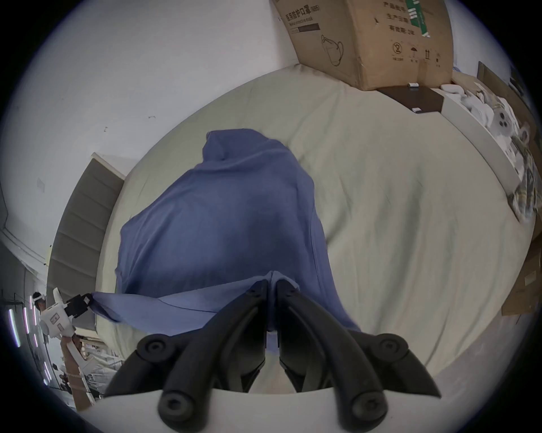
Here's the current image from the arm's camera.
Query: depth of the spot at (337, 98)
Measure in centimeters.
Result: 32.3
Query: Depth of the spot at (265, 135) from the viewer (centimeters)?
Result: 33.7
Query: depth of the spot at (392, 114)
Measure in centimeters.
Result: 24.2
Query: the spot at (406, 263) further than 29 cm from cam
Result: Nope
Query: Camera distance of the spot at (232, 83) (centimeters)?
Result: 67.8
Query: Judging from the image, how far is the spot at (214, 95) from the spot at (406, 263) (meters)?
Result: 1.065
